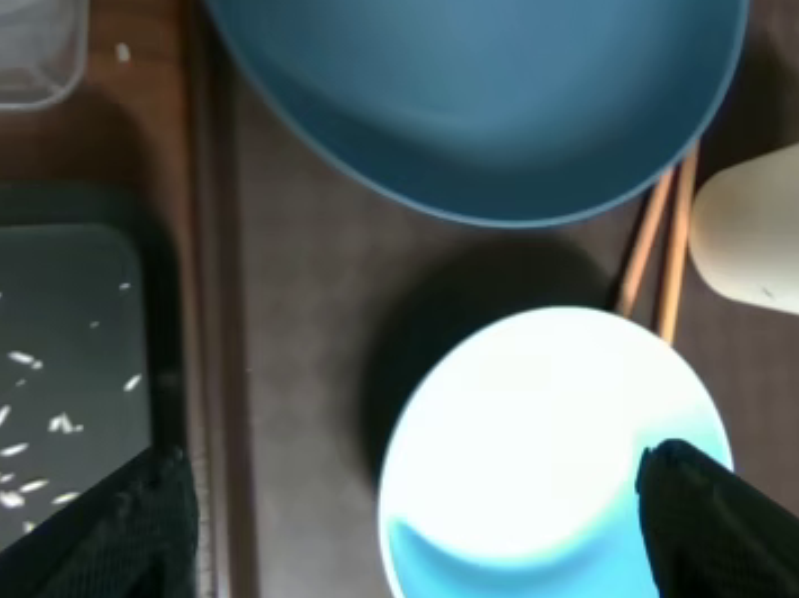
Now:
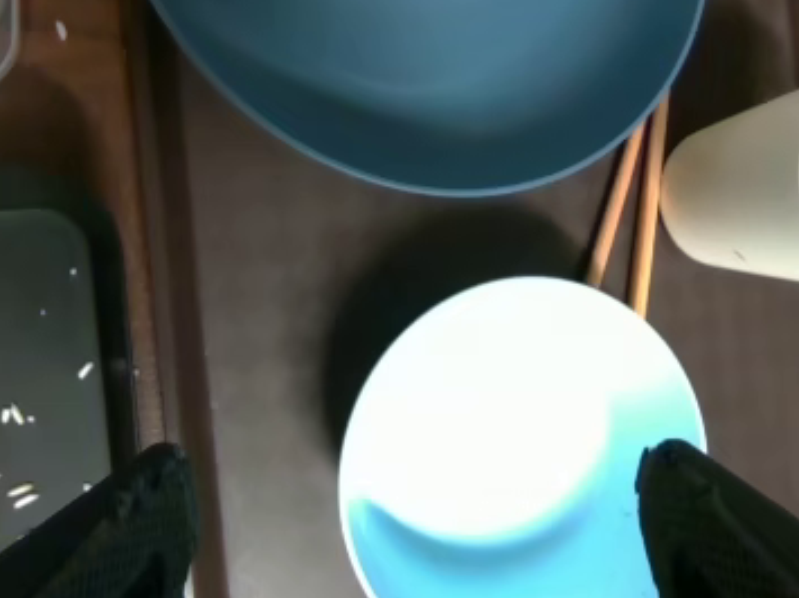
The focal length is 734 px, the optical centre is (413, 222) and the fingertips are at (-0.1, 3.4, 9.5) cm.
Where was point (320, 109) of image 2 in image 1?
[369, 136]
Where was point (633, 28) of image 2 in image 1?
[670, 68]
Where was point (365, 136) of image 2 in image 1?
[412, 164]
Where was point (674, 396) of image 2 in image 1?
[701, 427]
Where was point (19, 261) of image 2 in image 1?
[74, 273]
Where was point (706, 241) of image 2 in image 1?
[733, 277]
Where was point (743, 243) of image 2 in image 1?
[771, 281]
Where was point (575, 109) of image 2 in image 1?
[611, 145]
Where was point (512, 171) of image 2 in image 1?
[549, 204]
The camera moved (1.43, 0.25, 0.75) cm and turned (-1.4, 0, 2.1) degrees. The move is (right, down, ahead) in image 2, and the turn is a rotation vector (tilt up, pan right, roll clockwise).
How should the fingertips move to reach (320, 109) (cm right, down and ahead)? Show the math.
Match in image 1: (369, 136)
Lens distortion: small
With the camera's turn undone = (369, 136) rotated by (1.4, 0, -2.1) degrees = (365, 119)
Disparity in x = 365 - 320 = 45 px
Pixels from centre = 365 - 413 = -48 px
Depth = (focal length * move right - pixels from centre * move ahead) / disparity = (734 * 1.43 - (-48) * 0.75) / 45 = (1049.62 - (-36)) / 45 = 1085.62 / 45 = 24.1 cm
Right of the camera = (x - centre x) * depth / focal length = (320 - 413) * 24.1 / 734 = -3.1 cm
Down from the camera = (y - centre y) * depth / focal length = (109 - 222) * 24.1 / 734 = -3.7 cm
From the fingertips = (right, down, depth) - fingertips = (-3.1, -3.7, 24.1) - (-0.1, 3.4, 9.5) = (-3.0, -7.1, 14.6) cm
If I closed now, would that point be between the fingertips? no
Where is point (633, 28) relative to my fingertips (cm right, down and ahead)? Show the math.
Match in image 1: (670, 68)
Lens distortion: small
With the camera's turn undone = (670, 68) rotated by (1.4, 0, -2.1) degrees = (665, 40)
Disparity in x = 665 - 633 = 32 px
Pixels from centre = 665 - 413 = 252 px
Depth = (focal length * move right - pixels from centre * move ahead) / disparity = (734 * 1.43 - 252 * 0.75) / 32 = (1049.62 - 189) / 32 = 860.62 / 32 = 26.9 cm
Right of the camera = (x - centre x) * depth / focal length = (633 - 413) * 26.9 / 734 = 8.1 cm
Down from the camera = (y - centre y) * depth / focal length = (28 - 222) * 26.9 / 734 = -7.1 cm
From the fingertips = (right, down, depth) - fingertips = (8.1, -7.1, 26.9) - (-0.1, 3.4, 9.5) = (8.2, -10.5, 17.4) cm
If I closed now, would that point be between the fingertips? no
